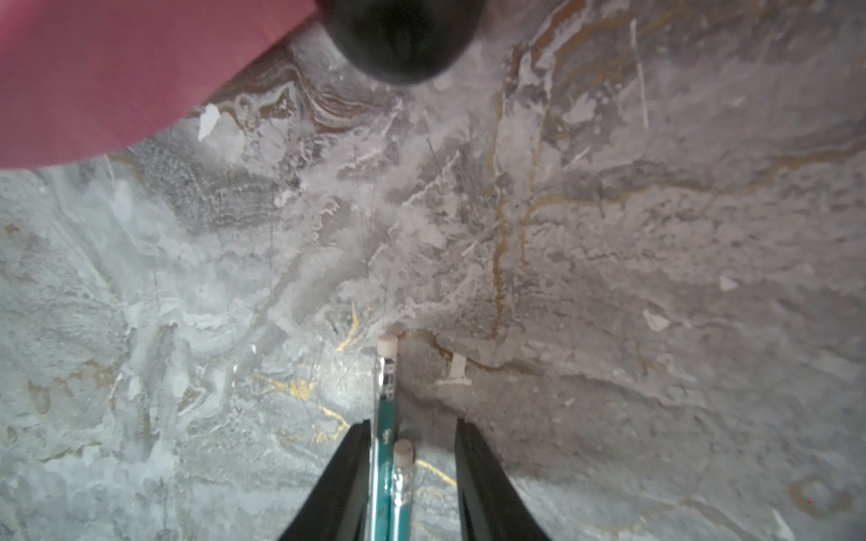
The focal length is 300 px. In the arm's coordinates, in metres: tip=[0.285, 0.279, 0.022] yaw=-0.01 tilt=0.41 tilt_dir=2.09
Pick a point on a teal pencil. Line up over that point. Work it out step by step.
Teal pencil: pixel (386, 348)
Going straight down, the gripper lands at: (425, 416)
Offset right in the picture ≈ -0.013 m
Offset up in the picture ≈ 0.024 m
Picture right, in the arm's axes = (cos(yaw), sin(yaw)) = (cos(-0.01), sin(-0.01)) = (1.000, -0.010)
Picture up, in the arm's axes = (-sin(yaw), cos(yaw)) = (0.010, 1.000)
Move = offset right * picture right + offset up * picture up = -0.013 * (1.000, -0.010) + 0.024 * (0.010, 1.000) = (-0.013, 0.024) m
Goal = tip + move = (0.285, 0.279) + (-0.013, 0.024) = (0.272, 0.303) m
Distance to move = sqrt((-0.013)^2 + 0.024^2) = 0.027 m
Lined up before moving (within 0.02 m)? 0.027 >= 0.02, so no
